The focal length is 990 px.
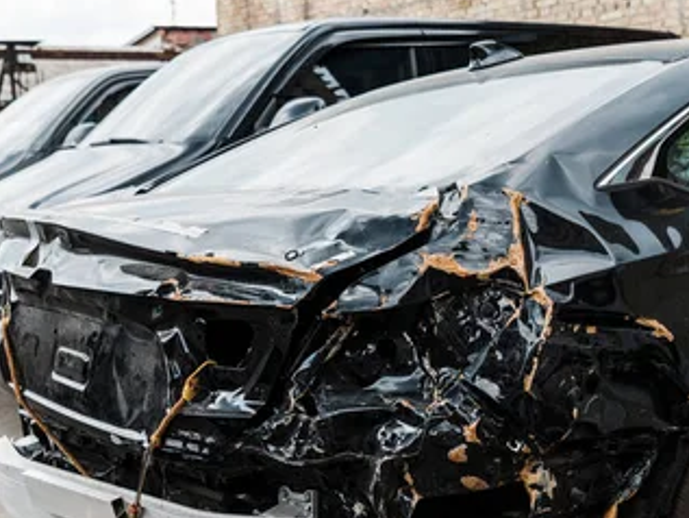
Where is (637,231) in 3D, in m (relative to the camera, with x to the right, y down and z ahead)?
(0.66, -0.06, 2.20)

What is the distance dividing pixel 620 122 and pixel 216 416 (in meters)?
1.20

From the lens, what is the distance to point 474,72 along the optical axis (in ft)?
10.9

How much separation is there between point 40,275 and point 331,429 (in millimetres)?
1034

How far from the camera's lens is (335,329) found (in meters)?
2.03

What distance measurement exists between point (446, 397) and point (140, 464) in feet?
2.67

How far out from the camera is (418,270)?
201 centimetres

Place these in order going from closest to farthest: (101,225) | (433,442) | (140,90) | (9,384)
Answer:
1. (433,442)
2. (101,225)
3. (9,384)
4. (140,90)

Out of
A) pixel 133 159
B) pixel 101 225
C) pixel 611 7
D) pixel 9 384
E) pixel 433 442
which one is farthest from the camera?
pixel 611 7

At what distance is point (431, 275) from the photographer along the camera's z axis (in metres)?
2.01

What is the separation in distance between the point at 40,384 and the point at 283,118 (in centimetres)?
243

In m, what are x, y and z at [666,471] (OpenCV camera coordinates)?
(0.73, 0.48, 2.19)

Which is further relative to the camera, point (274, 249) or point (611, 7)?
point (611, 7)

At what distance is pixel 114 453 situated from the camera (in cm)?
239

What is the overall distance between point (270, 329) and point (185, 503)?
1.56 ft

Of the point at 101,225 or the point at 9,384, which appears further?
the point at 9,384

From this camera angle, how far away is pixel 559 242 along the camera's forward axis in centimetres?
209

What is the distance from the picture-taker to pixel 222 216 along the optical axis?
2380 mm

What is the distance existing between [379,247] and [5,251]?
4.49ft

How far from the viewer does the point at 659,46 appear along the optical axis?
9.68 feet

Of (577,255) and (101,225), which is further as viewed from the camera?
(101,225)

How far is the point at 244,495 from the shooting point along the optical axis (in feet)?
7.03

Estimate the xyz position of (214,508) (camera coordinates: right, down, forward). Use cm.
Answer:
(-29, 55, 217)
